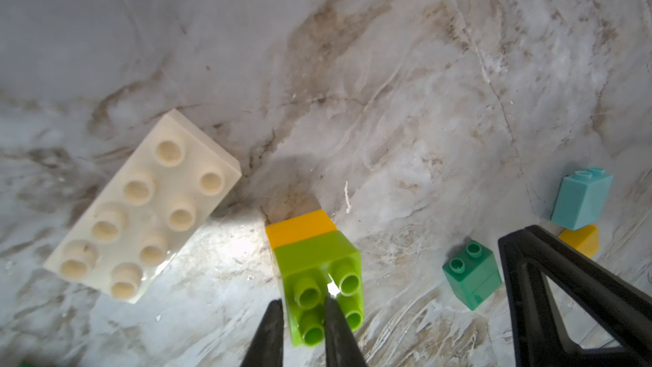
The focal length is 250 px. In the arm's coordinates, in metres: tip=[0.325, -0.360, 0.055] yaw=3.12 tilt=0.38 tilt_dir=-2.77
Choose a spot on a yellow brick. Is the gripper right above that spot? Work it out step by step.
Yellow brick: at (301, 227)
Where the gripper would land: (305, 312)
Gap right in the picture ≈ 0.008 m
Gap up in the picture ≈ 0.019 m
Picture right, in the arm's axes = (cos(yaw), sin(yaw)) = (cos(3.12), sin(3.12)) = (-1.000, 0.022)
Picture up, in the arm's axes = (-sin(yaw), cos(yaw)) = (-0.022, -1.000)
Move = gap right × picture right + gap up × picture up = 0.008 × (-1.000, 0.022) + 0.019 × (-0.022, -1.000) = (-0.008, -0.019) m
Goal = tip + move = (0.325, -0.360) + (-0.008, -0.019) = (0.317, -0.379) m
Length of the move = √((-0.008)² + (-0.019)²) = 0.021 m
Lined up (within 0.02 m)? 0.021 ≥ 0.02, so no
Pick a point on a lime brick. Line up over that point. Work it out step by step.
Lime brick: at (319, 270)
Where the gripper would land: (305, 312)
Gap right in the picture ≈ 0.006 m
Gap up in the picture ≈ 0.016 m
Picture right, in the arm's axes = (cos(yaw), sin(yaw)) = (cos(3.12), sin(3.12)) = (-1.000, 0.022)
Picture up, in the arm's axes = (-sin(yaw), cos(yaw)) = (-0.022, -1.000)
Move = gap right × picture right + gap up × picture up = 0.006 × (-1.000, 0.022) + 0.016 × (-0.022, -1.000) = (-0.006, -0.016) m
Goal = tip + move = (0.325, -0.360) + (-0.006, -0.016) = (0.319, -0.376) m
Length of the move = √((-0.006)² + (-0.016)²) = 0.017 m
Lined up to begin with (within 0.02 m)? 0.017 < 0.02, so yes
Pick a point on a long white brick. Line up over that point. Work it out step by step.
Long white brick: at (141, 210)
Where the gripper would land: (305, 312)
Gap right in the picture ≈ -0.052 m
Gap up in the picture ≈ 0.040 m
Picture right, in the arm's axes = (cos(yaw), sin(yaw)) = (cos(3.12), sin(3.12)) = (-1.000, 0.022)
Picture up, in the arm's axes = (-sin(yaw), cos(yaw)) = (-0.022, -1.000)
Move = gap right × picture right + gap up × picture up = -0.052 × (-1.000, 0.022) + 0.040 × (-0.022, -1.000) = (0.051, -0.041) m
Goal = tip + move = (0.325, -0.360) + (0.051, -0.041) = (0.376, -0.401) m
Length of the move = √(0.051² + (-0.041)²) = 0.065 m
Lined up to begin with (within 0.02 m)? 0.065 ≥ 0.02, so no
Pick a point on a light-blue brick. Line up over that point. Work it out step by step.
Light-blue brick: at (581, 198)
Where the gripper would land: (305, 312)
Gap right in the picture ≈ 0.232 m
Gap up in the picture ≈ 0.000 m
Picture right, in the arm's axes = (cos(yaw), sin(yaw)) = (cos(3.12), sin(3.12)) = (-1.000, 0.022)
Picture up, in the arm's axes = (-sin(yaw), cos(yaw)) = (-0.022, -1.000)
Move = gap right × picture right + gap up × picture up = 0.232 × (-1.000, 0.022) + 0.000 × (-0.022, -1.000) = (-0.232, 0.005) m
Goal = tip + move = (0.325, -0.360) + (-0.232, 0.005) = (0.093, -0.355) m
Length of the move = √((-0.232)² + 0.005²) = 0.232 m
Lined up to begin with (within 0.02 m)? 0.232 ≥ 0.02, so no
